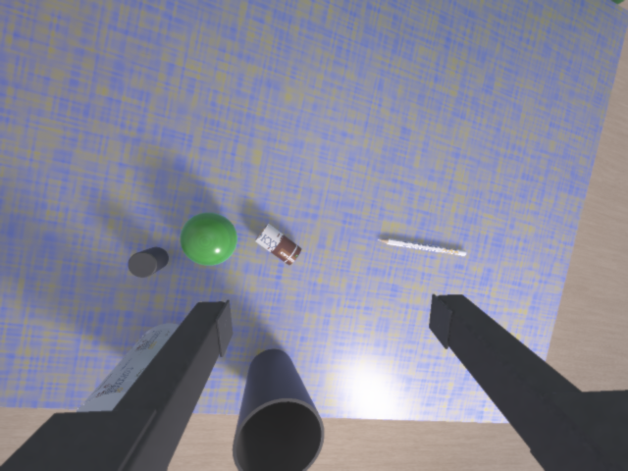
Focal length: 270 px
Distance of the battery at (x=279, y=244) from the lens? Reply in plain English.
0.304m from the camera.

So how far away from us is the cylinder at (x=147, y=262) in this picture? Reply in plain English.
The cylinder at (x=147, y=262) sits about 0.262m away.

Give me the range from the camera to pixel (x=348, y=420). Reply in plain English.
1.229m or so.

